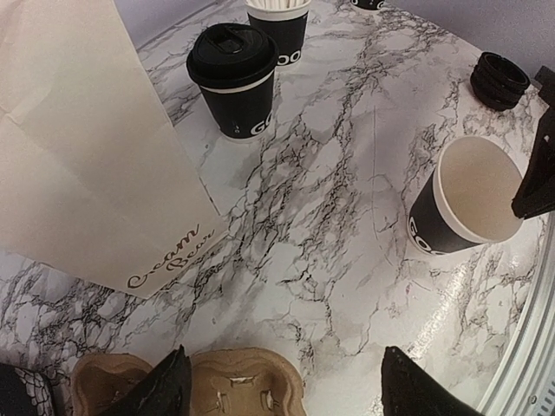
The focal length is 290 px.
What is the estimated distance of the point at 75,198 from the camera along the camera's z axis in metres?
0.12

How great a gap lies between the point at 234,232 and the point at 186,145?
132 mm

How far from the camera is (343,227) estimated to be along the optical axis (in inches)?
11.55

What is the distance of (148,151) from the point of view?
0.14 metres

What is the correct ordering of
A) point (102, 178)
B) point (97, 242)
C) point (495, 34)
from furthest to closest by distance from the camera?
point (495, 34) > point (97, 242) > point (102, 178)

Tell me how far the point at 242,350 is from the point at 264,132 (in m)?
0.24

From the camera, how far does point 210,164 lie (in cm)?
32.7

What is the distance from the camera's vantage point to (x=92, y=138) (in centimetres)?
10.5

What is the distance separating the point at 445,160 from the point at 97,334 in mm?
373

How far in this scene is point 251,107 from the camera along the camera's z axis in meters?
0.28

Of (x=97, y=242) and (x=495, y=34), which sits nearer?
(x=97, y=242)

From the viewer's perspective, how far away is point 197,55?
230 millimetres

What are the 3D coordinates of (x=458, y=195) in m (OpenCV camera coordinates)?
(0.174, -0.019, 0.256)

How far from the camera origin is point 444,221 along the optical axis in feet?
0.64

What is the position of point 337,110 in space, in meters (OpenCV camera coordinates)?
(0.070, -0.133, 0.355)

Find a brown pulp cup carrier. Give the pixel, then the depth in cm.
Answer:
(235, 385), 23.1 cm

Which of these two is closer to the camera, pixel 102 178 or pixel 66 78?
pixel 66 78

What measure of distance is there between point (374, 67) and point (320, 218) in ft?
0.88
